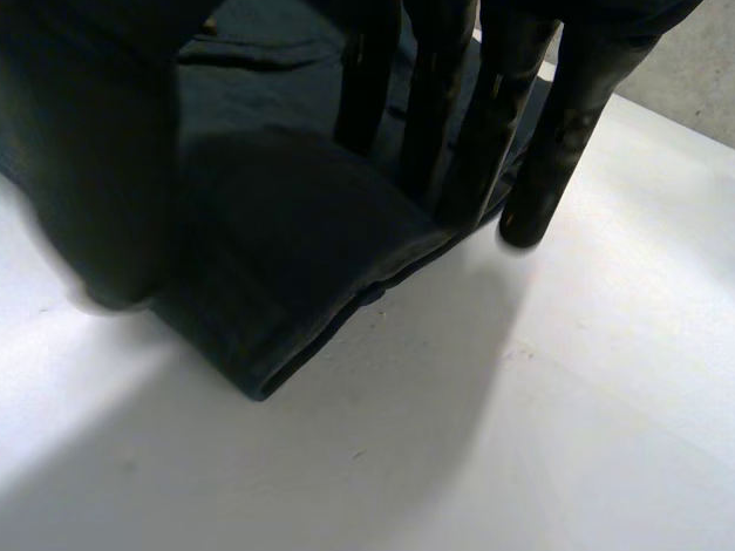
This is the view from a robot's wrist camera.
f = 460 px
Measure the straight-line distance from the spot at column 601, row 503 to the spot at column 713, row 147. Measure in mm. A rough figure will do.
543 millimetres.
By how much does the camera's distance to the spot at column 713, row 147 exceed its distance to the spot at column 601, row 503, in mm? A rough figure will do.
389 millimetres.
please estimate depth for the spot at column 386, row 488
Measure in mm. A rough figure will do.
103 millimetres.
